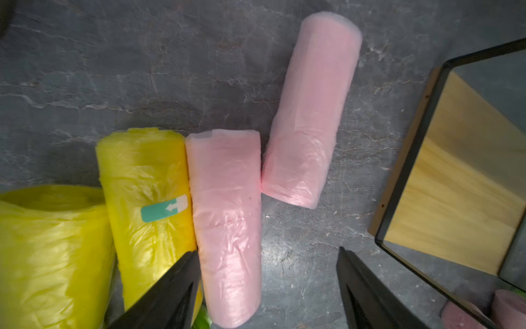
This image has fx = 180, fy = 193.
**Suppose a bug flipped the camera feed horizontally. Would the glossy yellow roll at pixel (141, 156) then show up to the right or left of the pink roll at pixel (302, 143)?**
right

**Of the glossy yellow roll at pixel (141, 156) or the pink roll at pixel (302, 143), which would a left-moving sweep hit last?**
the glossy yellow roll

